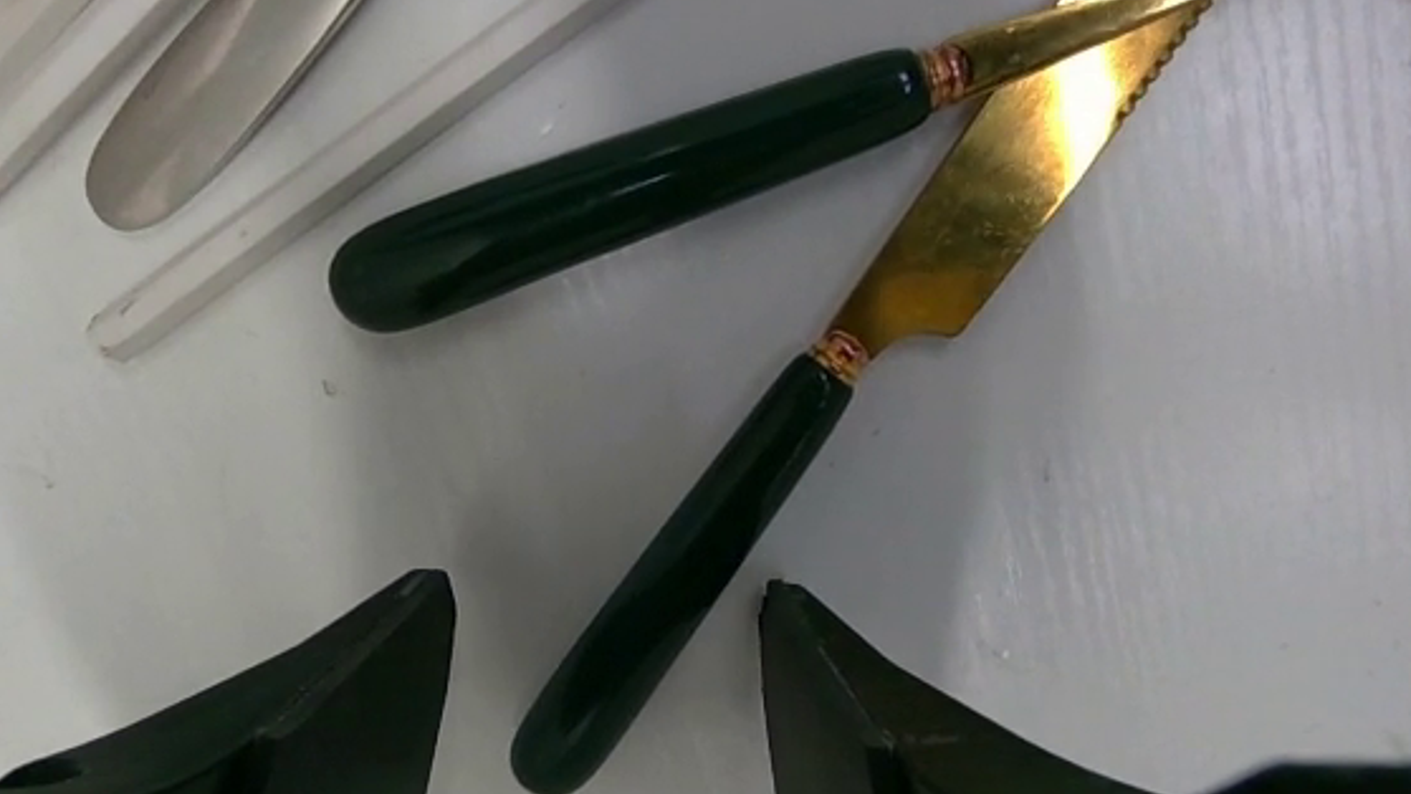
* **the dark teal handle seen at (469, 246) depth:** 5.3 in
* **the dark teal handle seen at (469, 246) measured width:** 0.5 in
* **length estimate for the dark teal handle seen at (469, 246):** 3.3 in
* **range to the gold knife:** 5.0 in
